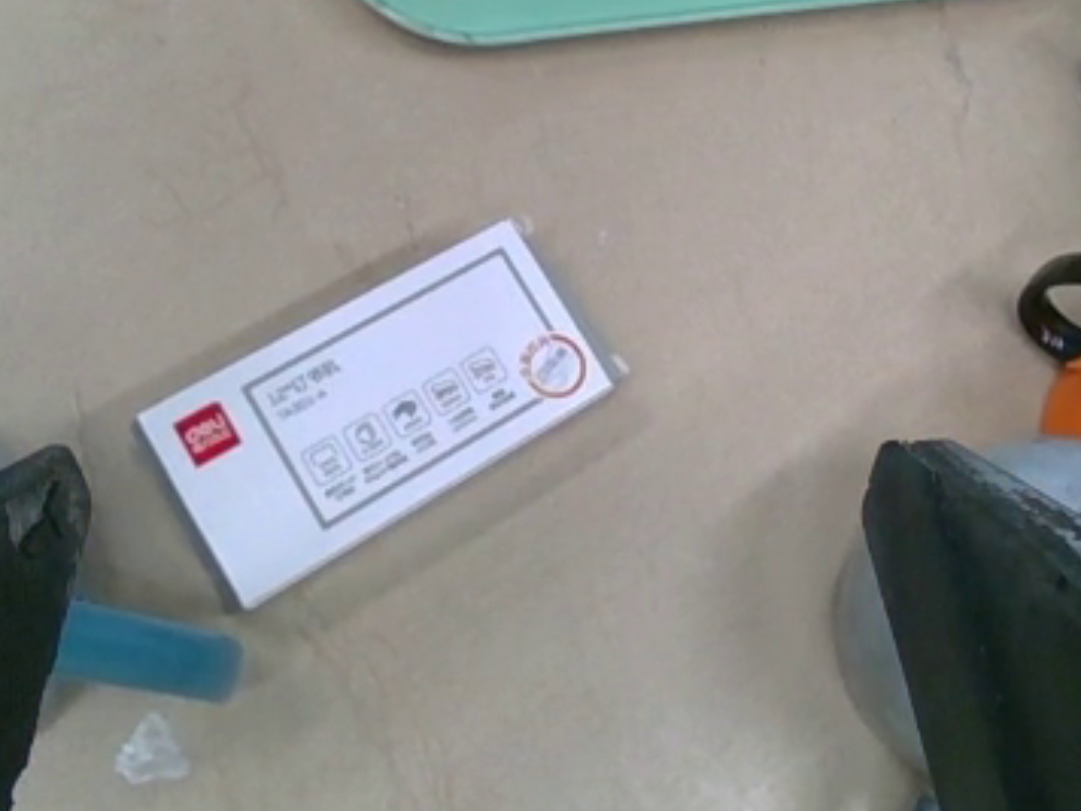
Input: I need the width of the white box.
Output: 0.054 m
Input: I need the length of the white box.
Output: 0.110 m
